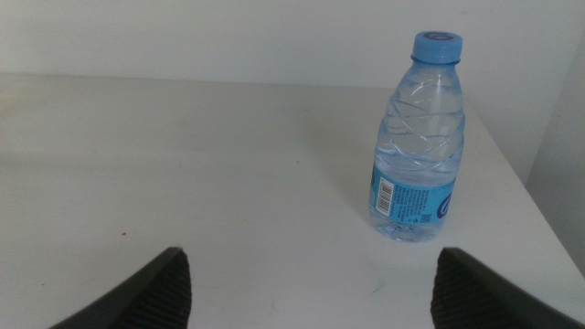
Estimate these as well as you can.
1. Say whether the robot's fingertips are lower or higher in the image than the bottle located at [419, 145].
lower
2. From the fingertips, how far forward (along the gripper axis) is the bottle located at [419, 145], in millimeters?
about 185 millimeters
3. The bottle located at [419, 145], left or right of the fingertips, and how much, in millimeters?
84 millimeters right
